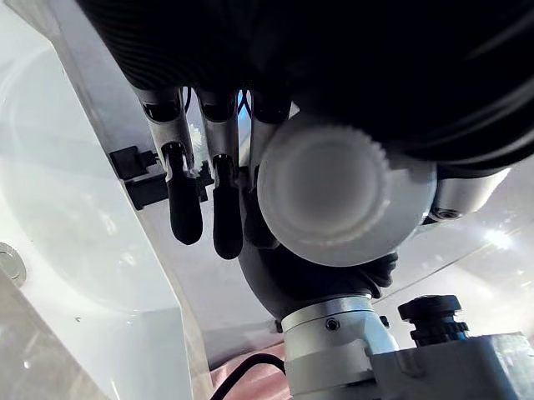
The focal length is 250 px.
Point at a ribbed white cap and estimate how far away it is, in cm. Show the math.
Location: (324, 187)
Edge pixels: (260, 163), (413, 230)
Apparent size = sqrt((413 - 260)^2 + (230 - 163)^2) = 167 px
Actual size: about 7.0 cm
Distance from the camera = focal length * actual size / apparent size = 250 * 7.0 / 167 = 10.5 cm
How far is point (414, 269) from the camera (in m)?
0.892
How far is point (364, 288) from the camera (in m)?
0.143
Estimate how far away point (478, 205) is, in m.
0.125
